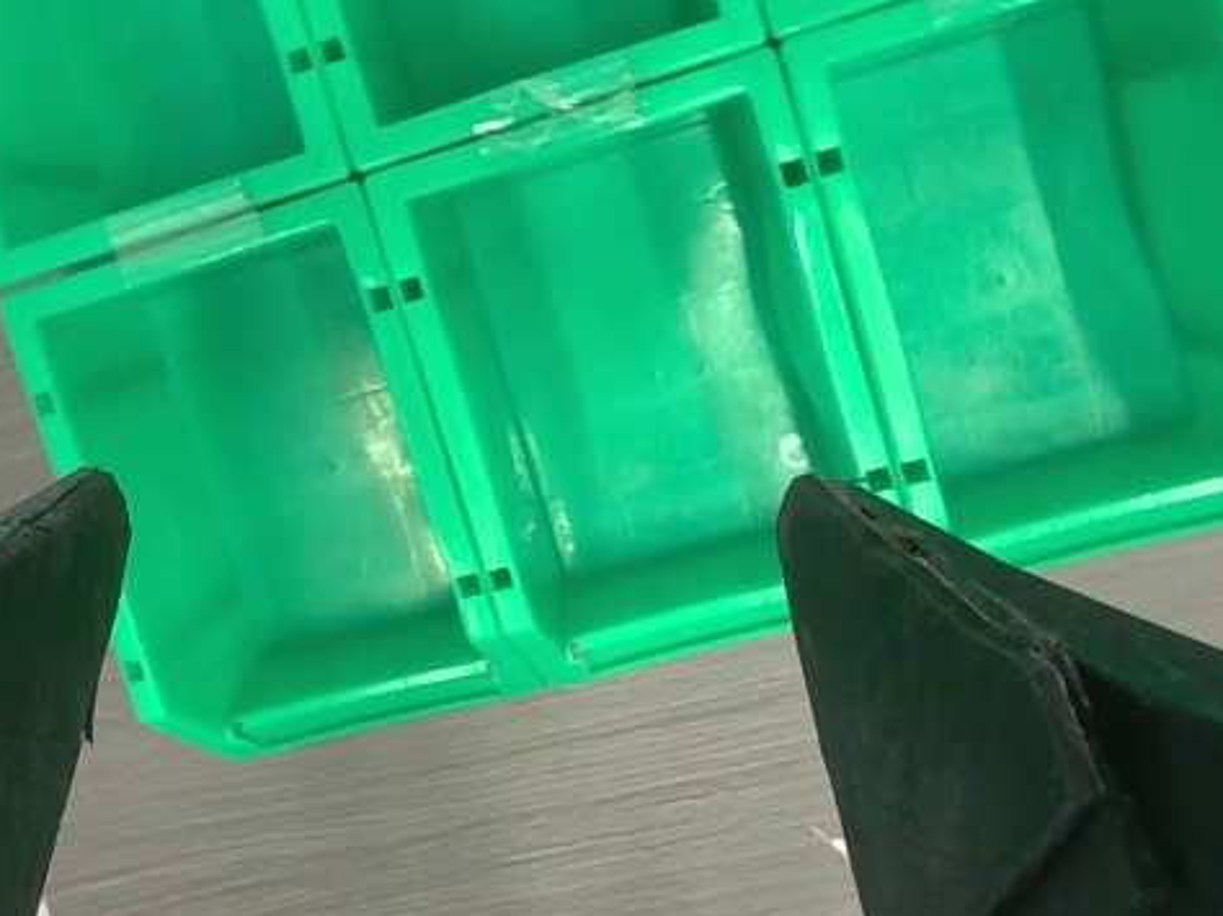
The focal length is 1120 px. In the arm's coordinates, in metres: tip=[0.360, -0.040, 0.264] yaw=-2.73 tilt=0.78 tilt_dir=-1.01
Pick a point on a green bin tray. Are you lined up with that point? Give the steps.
Green bin tray: pixel (1056, 150)
Going straight down, the gripper lands at: (578, 337)
Offset right in the image: about 0.157 m
Offset up in the image: about 0.065 m
Image right, in the arm's axes = (cos(yaw), sin(yaw)) = (cos(-2.73), sin(-2.73)) = (-0.916, -0.400)
Image up, in the arm's axes = (-sin(yaw), cos(yaw)) = (0.400, -0.916)
Move = offset right * image right + offset up * image up = 0.157 * (-0.916, -0.400) + 0.065 * (0.400, -0.916) = (-0.118, -0.122) m
New position = tip + move = (0.360, -0.040) + (-0.118, -0.122) = (0.242, -0.162) m
Length of the move = sqrt((-0.118)^2 + (-0.122)^2) = 0.170 m
Lined up (within 0.02 m)? 0.170 >= 0.02, so no
